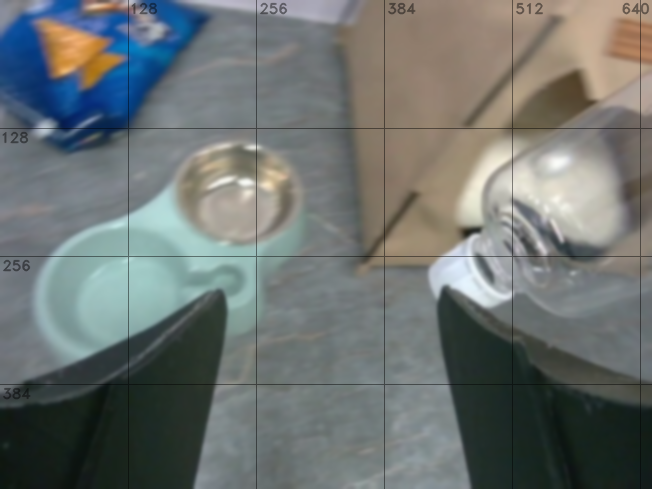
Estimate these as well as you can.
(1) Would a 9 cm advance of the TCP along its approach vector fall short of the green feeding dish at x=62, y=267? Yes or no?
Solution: yes
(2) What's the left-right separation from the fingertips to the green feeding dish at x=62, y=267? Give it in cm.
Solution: left: 24.8 cm
